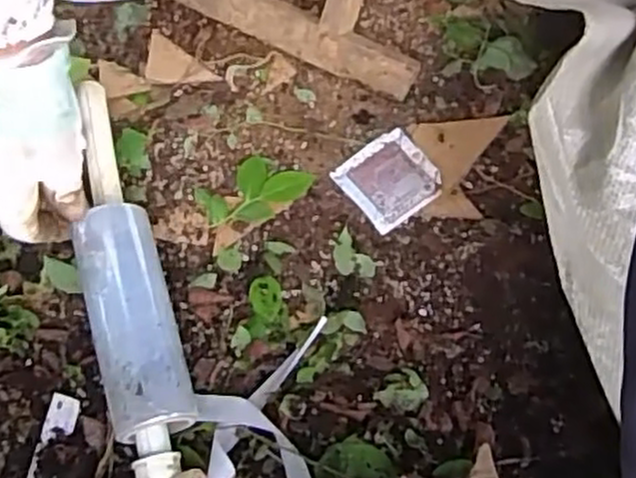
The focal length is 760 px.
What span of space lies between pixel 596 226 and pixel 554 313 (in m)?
0.066

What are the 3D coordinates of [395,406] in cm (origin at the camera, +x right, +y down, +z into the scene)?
(5.1, 11.0, 49.9)

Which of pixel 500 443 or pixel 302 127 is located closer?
pixel 500 443

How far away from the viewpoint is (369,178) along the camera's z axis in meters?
0.578

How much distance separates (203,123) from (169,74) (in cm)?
5.6

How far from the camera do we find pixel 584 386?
1.626 feet

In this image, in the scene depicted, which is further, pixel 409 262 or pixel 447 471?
pixel 409 262

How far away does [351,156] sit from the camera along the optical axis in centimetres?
59.0

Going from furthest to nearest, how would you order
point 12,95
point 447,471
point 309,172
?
point 309,172 > point 447,471 > point 12,95

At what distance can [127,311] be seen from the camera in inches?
19.42

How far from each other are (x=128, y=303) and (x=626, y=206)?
34.2 cm

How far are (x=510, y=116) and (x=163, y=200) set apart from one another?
0.274 meters

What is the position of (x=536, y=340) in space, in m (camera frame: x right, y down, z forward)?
(0.149, 0.069, 0.519)

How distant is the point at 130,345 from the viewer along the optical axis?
0.482 metres

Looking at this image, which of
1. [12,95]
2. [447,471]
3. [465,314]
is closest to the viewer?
[12,95]

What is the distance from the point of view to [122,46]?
2.085ft

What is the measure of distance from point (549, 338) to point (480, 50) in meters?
0.240

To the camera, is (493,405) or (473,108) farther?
(473,108)

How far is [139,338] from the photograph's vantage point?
0.486m

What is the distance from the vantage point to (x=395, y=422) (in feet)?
1.611

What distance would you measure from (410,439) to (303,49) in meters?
0.310

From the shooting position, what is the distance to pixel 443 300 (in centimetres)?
53.1

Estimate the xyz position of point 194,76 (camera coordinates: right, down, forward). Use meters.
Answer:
(-0.099, -0.129, 0.616)
